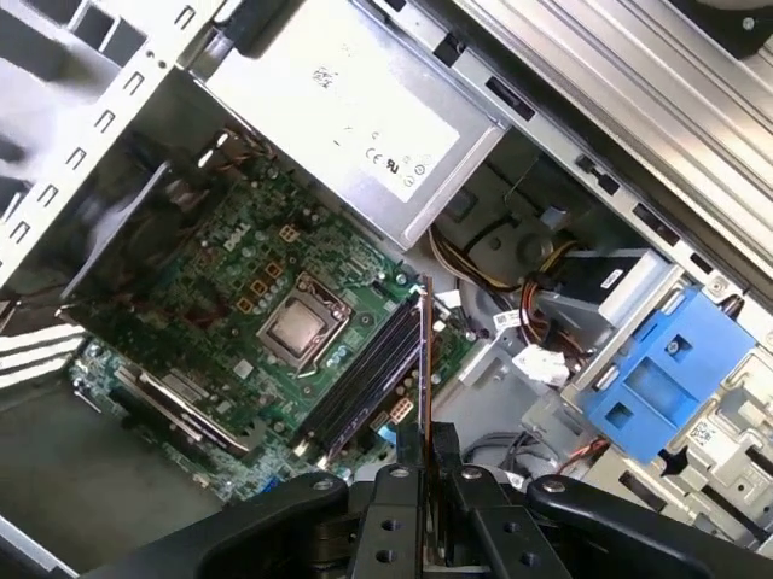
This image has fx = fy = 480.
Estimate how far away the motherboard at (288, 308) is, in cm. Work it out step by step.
Physical size: about 24.2 cm
Opposite edges: (166, 452), (357, 229)
Apparent size = sqrt((357 - 166)^2 + (452 - 229)^2) = 294 px
Depth = focal length * physical size / apparent size = 480 * 24.2 / 294 = 39.5 cm
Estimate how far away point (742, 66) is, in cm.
37.8
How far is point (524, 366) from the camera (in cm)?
28.0
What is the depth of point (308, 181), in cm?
38.2
